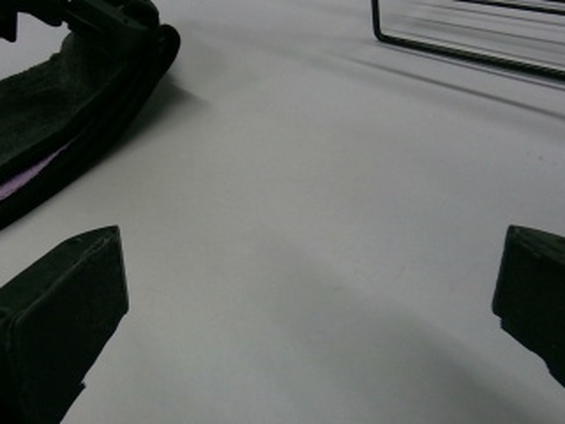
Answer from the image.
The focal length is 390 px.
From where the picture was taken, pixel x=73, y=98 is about 24.7 cm away.
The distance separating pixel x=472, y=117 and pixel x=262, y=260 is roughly 12.5 cm.
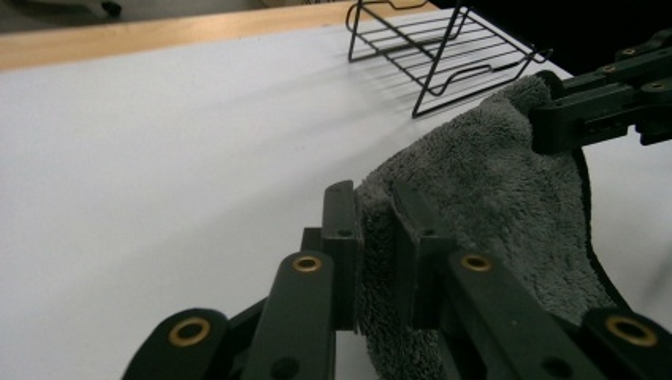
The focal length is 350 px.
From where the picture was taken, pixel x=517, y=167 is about 15.2 cm away.
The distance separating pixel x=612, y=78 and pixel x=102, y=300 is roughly 29.0 cm.
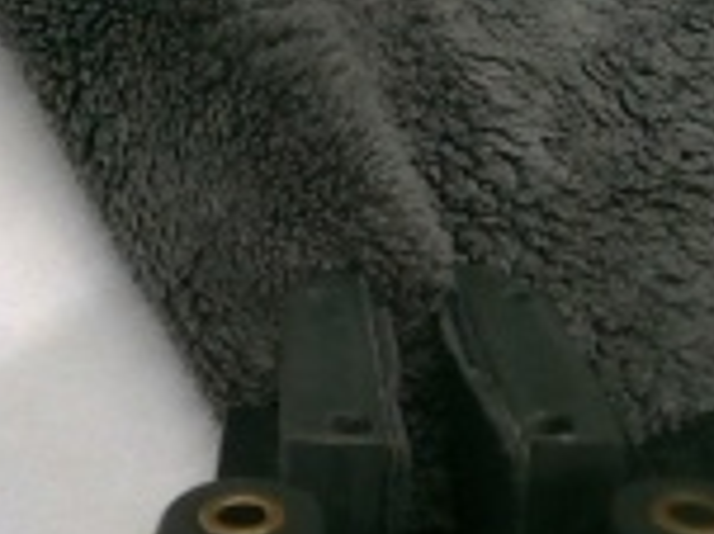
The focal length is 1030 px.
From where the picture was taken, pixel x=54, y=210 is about 12.2 cm away.
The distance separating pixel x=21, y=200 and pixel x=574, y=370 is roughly 7.2 cm.
